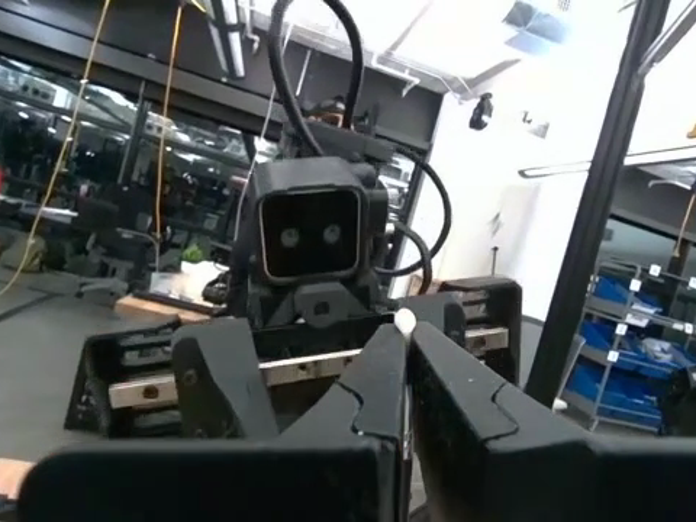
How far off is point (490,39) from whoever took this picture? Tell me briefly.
3.76 m.
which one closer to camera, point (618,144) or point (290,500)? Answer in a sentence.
Point (290,500) is nearer the lens.
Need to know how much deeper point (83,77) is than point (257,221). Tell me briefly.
Looks like 4.38 m.
